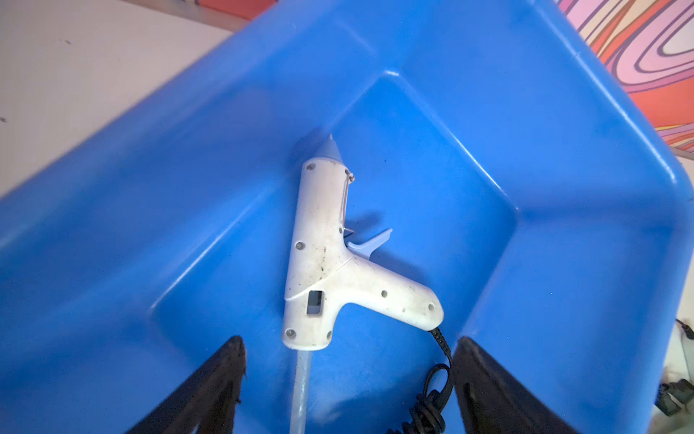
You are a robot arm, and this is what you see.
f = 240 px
In this image, is the big white glue gun less than 40 mm from the tips of the fingers?
Nope.
